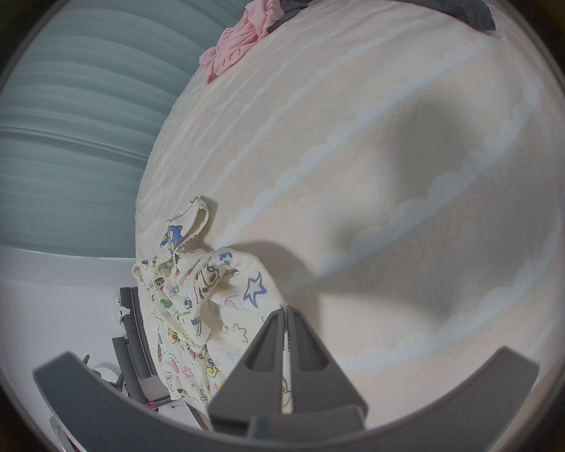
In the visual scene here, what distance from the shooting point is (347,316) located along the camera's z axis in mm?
95

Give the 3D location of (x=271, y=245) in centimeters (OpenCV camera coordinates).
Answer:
(-1.0, 1.8, 13.9)

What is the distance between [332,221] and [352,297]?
5.5 centimetres

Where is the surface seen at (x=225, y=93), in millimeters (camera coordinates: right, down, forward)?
(-116, -270, 251)

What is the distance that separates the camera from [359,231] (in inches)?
3.85

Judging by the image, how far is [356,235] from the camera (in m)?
0.099

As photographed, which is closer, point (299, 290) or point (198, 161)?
point (299, 290)

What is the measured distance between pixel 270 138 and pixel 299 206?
0.087 meters

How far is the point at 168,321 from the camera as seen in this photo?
0.794 ft

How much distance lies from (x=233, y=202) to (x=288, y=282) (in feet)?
0.358

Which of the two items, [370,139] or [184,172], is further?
[184,172]

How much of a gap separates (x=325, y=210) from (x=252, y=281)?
7.4cm

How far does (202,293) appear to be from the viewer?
125 millimetres

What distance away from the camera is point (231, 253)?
0.394ft

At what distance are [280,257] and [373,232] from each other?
7.6 cm

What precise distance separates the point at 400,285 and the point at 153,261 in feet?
1.711

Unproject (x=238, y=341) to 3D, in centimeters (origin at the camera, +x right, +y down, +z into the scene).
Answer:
(-4.6, 12.0, 13.8)

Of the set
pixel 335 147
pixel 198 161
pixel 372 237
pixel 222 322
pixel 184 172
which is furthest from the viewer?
pixel 184 172

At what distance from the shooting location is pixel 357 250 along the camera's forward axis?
0.319 feet

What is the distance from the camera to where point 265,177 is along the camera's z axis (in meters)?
0.152

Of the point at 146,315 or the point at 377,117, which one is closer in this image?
the point at 377,117

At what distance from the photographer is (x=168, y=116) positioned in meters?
0.725

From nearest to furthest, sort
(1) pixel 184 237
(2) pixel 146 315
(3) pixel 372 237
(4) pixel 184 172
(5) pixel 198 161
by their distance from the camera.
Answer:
(3) pixel 372 237 < (1) pixel 184 237 < (5) pixel 198 161 < (4) pixel 184 172 < (2) pixel 146 315
